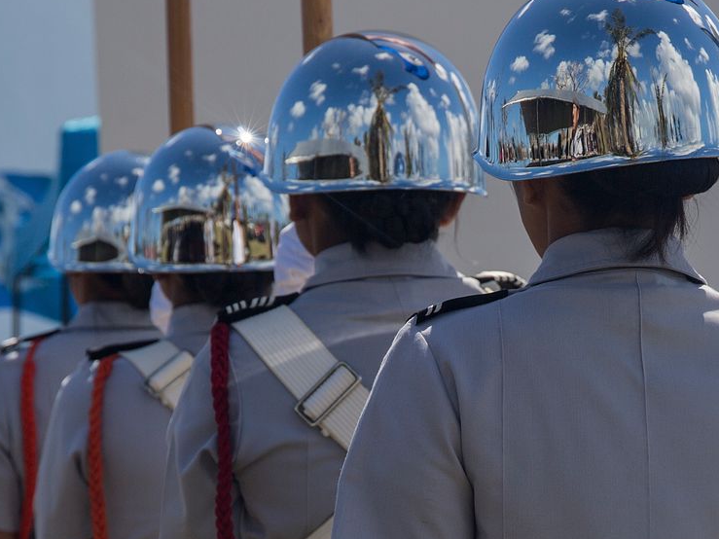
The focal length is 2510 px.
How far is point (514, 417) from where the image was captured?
7.88ft

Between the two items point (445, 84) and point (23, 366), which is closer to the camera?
point (445, 84)

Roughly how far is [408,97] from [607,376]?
4.87 ft

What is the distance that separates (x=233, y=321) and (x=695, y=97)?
1.12m

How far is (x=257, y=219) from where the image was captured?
4859 mm

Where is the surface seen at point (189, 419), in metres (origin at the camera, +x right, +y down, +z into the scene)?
(-0.24, 0.21, 3.51)

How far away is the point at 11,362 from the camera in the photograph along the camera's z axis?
577 cm

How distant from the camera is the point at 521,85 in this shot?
2642 millimetres

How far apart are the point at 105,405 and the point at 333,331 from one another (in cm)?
119

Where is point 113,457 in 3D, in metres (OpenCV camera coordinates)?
(-0.46, 0.35, 4.65)

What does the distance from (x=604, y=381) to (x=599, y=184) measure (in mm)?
262

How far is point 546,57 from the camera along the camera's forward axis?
2607mm

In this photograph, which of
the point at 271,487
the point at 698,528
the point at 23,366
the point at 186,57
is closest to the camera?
the point at 698,528

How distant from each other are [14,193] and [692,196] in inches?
541

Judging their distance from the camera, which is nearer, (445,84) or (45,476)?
(445,84)

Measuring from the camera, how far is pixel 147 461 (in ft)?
15.3

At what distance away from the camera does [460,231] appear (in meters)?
7.15

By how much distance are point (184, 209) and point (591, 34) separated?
94.1 inches

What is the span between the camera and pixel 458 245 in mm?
7162

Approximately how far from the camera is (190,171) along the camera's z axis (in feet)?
16.3

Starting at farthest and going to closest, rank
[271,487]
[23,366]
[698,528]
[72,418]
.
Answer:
[23,366]
[72,418]
[271,487]
[698,528]

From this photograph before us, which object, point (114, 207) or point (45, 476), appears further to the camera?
point (114, 207)

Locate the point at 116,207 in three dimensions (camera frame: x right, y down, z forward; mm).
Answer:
(-599, -152, 6186)
